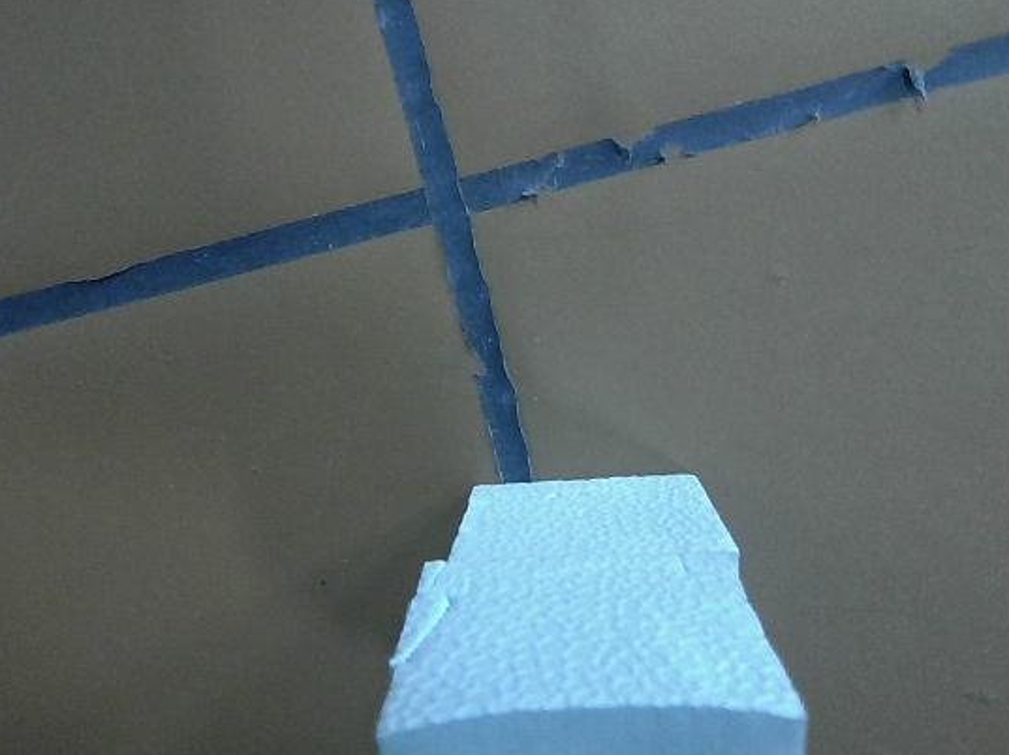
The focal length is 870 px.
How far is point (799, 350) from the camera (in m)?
0.233
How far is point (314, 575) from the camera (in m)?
0.238
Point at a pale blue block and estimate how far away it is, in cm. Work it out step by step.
Pixel: (587, 622)
Edges: (408, 615), (754, 615)
Size in the image = 754 − 408 = 346 px
Actual size ≈ 5.6 cm
Distance = focal length × actual size / size in the image = 870 × 5.6 / 346 = 14.1 cm
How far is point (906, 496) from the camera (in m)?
0.233
